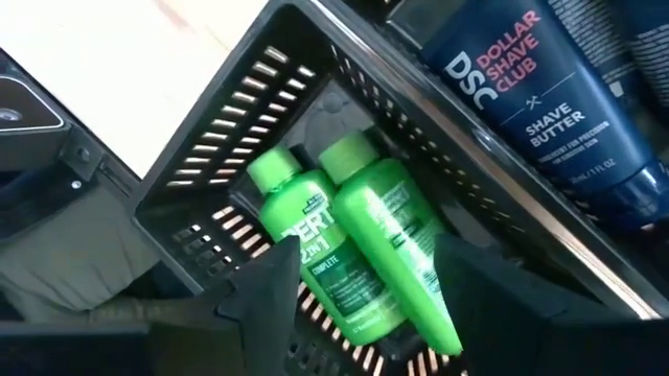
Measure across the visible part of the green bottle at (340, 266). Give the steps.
True span ≈ 9.3 cm
Edge pixels: (263, 155), (387, 333)
Span in pixels = √((387 − 263)² + (333 − 155)²) = 217 px
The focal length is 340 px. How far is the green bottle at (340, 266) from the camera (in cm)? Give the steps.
Distance from the camera = focal length × true span ÷ span in pixels = 340 × 9.3 ÷ 217 = 14.6 cm
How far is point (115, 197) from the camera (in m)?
0.208
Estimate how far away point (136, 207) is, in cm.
13.6
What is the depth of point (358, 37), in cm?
10.3
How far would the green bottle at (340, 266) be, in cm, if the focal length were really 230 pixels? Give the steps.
Distance from the camera = focal length × true span ÷ span in pixels = 230 × 9.3 ÷ 217 = 9.9 cm
